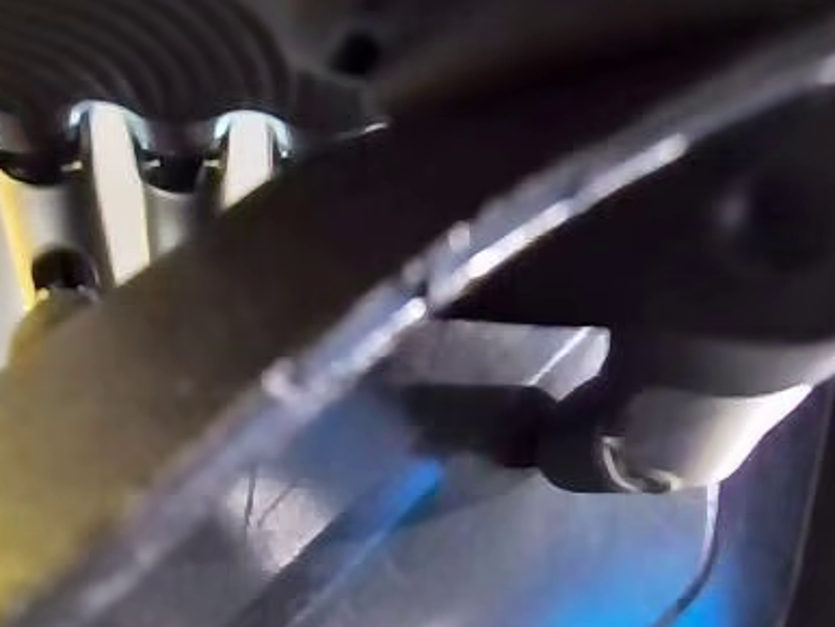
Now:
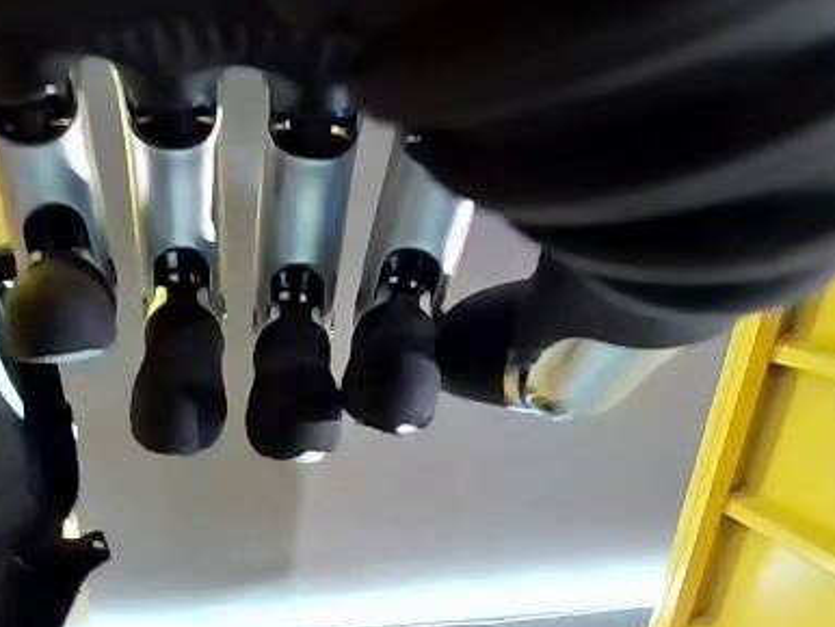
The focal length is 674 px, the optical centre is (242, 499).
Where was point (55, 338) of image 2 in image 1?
moved
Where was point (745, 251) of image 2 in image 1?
on the gripper
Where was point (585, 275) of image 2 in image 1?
on the gripper
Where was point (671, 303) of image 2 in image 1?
on the gripper
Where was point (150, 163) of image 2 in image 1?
moved
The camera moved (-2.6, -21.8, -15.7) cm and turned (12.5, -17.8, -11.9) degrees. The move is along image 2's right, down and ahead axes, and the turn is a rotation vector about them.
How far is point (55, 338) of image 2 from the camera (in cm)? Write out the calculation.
In image 1: it moved, so can't triangulate
Depth ~ 12.5 cm
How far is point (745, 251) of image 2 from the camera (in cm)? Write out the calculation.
In image 1: it moves with the camera, so can't triangulate
Depth ~ 6.1 cm
